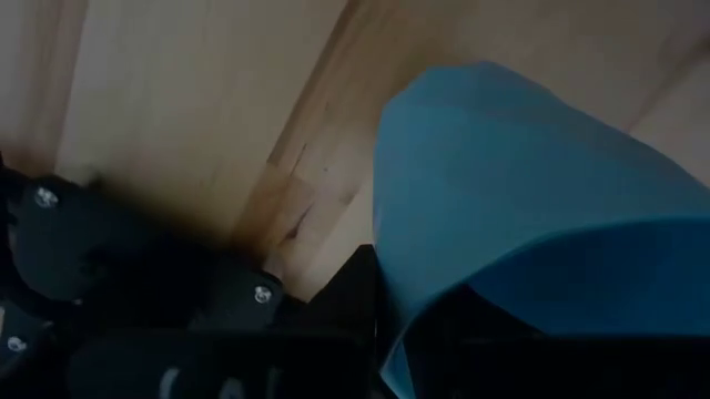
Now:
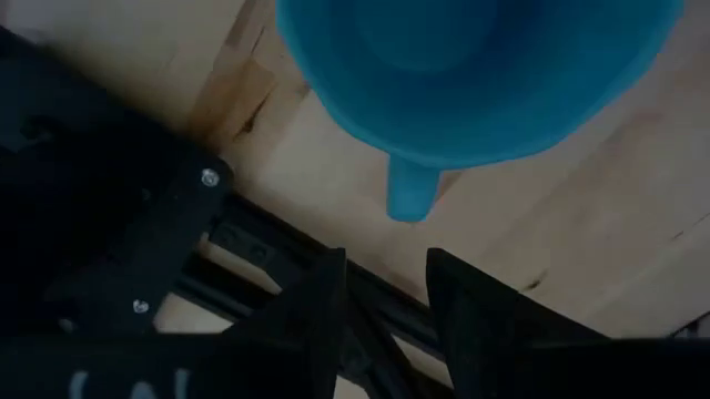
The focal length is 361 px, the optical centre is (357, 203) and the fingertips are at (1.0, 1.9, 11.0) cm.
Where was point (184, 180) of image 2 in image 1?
[237, 297]
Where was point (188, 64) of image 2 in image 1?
[230, 182]
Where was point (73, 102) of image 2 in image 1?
[126, 234]
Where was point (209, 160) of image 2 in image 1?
[259, 277]
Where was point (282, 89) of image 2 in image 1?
[324, 199]
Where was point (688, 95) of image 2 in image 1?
out of view
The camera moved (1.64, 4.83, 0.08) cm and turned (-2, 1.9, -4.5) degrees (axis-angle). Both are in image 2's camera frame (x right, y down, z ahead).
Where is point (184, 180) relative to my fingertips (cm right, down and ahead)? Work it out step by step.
Match in image 1: (237, 297)
Lens distortion: small
Without the rotation = (237, 297) rotated by (2, -1.9, 4.5) degrees = (218, 275)
Shift in y = 275 - 180 = 95 px
Pixels from centre = 275 - 203 = 72 px
Depth = (focal length * move down - pixels from centre * move ahead) / shift = (361 * 4.83 - 72 * 0.08) / 95 = (1743.63 - 5.76) / 95 = 1737.87 / 95 = 18.3 cm
Right of the camera = (x - centre x) * depth / focal length = (184 - 357) * 18.3 / 361 = -8.8 cm
Down from the camera = (y - centre y) * depth / focal length = (180 - 203) * 18.3 / 361 = -1.2 cm
Offset = (right, down, depth) - fingertips = (-8.8, -1.2, 18.3) - (1.0, 1.9, 11.0) = (-9.8, -3.1, 7.3) cm
Is that point where the fingertips would close? no
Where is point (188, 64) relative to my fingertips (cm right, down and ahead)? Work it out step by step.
Match in image 1: (230, 182)
Lens distortion: small
Without the rotation = (230, 182) rotated by (2, -1.9, 4.5) degrees = (219, 158)
Shift in y = 158 - 64 = 94 px
Pixels from centre = 158 - 203 = -45 px
Depth = (focal length * move down - pixels from centre * move ahead) / shift = (361 * 4.83 - (-45) * 0.08) / 94 = (1743.63 - (-3.6)) / 94 = 1747.23 / 94 = 18.6 cm
Right of the camera ~ -8.8 cm
Down from the camera ~ -7.2 cm
Offset = (right, down, depth) - fingertips = (-8.8, -7.2, 18.6) - (1.0, 1.9, 11.0) = (-9.8, -9.1, 7.6) cm
Is that point where the fingertips would close? no
